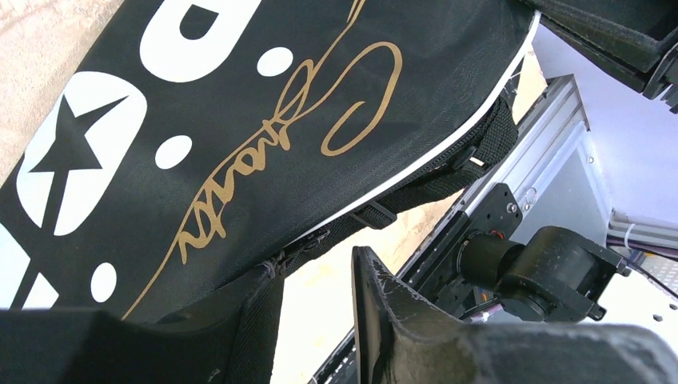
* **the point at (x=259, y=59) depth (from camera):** 176 mm
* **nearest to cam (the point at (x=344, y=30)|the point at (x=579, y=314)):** The point at (x=344, y=30)
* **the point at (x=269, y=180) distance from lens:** 147 mm
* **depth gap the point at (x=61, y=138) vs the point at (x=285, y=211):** 62 mm
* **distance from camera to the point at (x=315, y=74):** 164 mm
